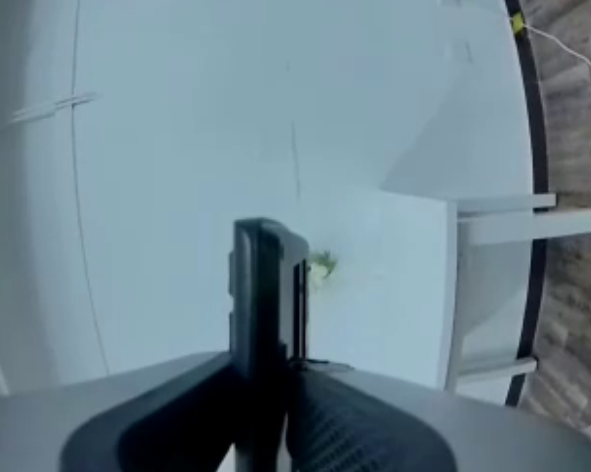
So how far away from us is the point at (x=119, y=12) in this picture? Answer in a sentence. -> Measured from the camera, the point at (x=119, y=12) is 41.7 inches away.
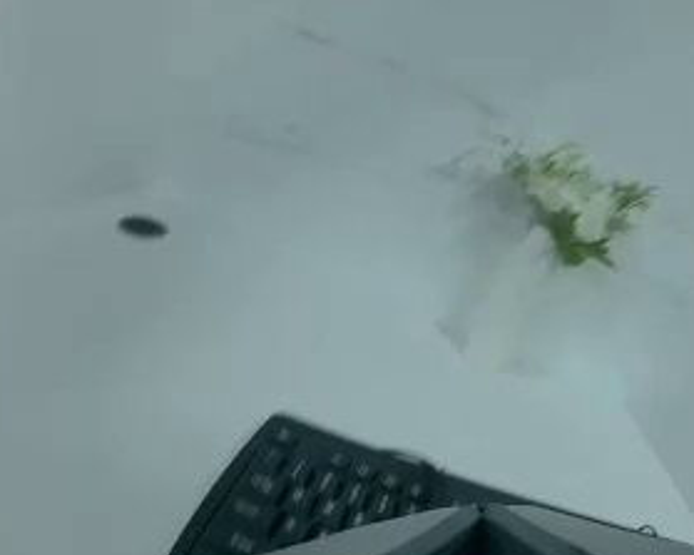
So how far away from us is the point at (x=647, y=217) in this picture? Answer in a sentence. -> Measured from the camera, the point at (x=647, y=217) is 16.8 inches away.
